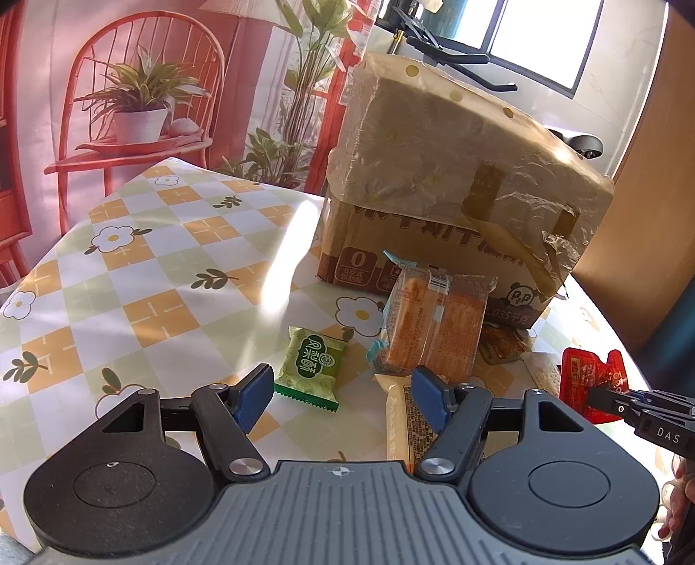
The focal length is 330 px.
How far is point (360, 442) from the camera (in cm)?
21.6
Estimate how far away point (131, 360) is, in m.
0.209
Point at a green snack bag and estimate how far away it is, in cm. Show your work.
Position in the image: (307, 373)
Edges: (284, 360), (337, 374)
Span in pixels = √((337 − 284)² + (374 − 360)²) = 55 px
Actual span ≈ 4.0 cm
Depth = focal length × actual span ÷ span in pixels = 330 × 4.0 ÷ 55 = 24.0 cm
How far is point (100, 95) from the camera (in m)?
0.453
